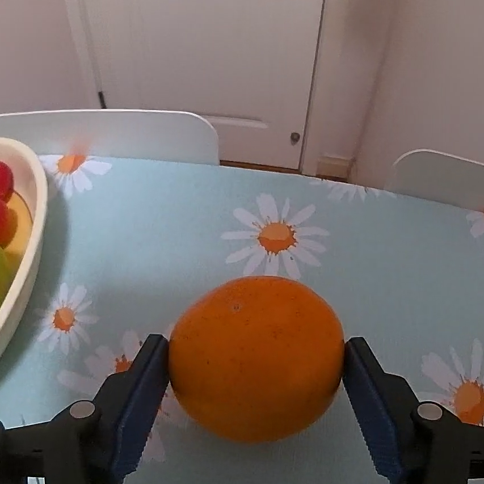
To slide the bowl near <34, 193> to the nearest side edge of the photo, which way should it move, left or right? left
Turning the photo upside down by spinning it 180 degrees, on which side would the bowl near <34, 193> appear, right or left? right
